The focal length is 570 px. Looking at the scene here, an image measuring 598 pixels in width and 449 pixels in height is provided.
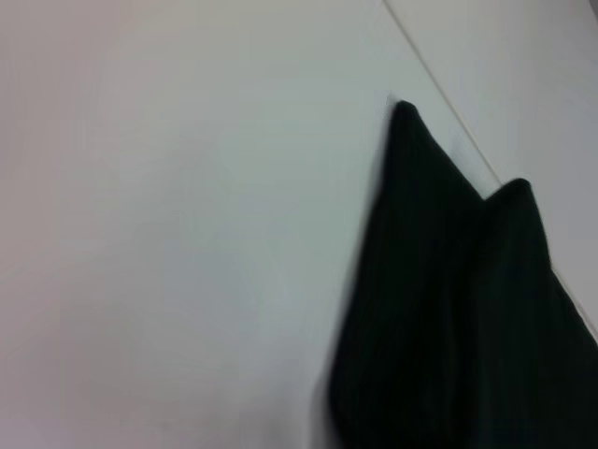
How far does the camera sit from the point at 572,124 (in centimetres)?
58.3

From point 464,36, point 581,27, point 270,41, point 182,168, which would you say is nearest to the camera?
point 182,168

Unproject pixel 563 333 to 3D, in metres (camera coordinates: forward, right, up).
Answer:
(0.372, 0.175, -0.068)

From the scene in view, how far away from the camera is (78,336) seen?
14.6cm

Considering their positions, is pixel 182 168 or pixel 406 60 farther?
pixel 406 60

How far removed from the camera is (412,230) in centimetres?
27.9

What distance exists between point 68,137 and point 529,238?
10.36 inches

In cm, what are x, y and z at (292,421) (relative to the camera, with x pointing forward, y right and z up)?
(19.6, 0.0, -6.6)

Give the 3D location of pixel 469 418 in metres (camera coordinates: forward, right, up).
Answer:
(0.223, 0.069, -0.074)

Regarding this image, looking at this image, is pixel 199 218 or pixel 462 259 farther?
pixel 462 259

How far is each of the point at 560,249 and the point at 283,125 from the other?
327 millimetres

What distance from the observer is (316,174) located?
0.239 m

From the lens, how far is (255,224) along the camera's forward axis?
0.204 m

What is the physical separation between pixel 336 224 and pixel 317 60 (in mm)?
77

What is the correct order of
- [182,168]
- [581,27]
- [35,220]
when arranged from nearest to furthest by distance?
[35,220]
[182,168]
[581,27]

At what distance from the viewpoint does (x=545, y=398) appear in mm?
337

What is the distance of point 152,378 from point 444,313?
0.146 m

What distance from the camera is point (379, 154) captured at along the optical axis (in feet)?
0.929

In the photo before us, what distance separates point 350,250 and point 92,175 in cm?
12.2

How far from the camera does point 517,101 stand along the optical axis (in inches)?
18.31

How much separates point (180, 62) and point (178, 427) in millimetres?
118

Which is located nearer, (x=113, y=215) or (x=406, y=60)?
(x=113, y=215)

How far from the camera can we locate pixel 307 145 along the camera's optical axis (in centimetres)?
24.0
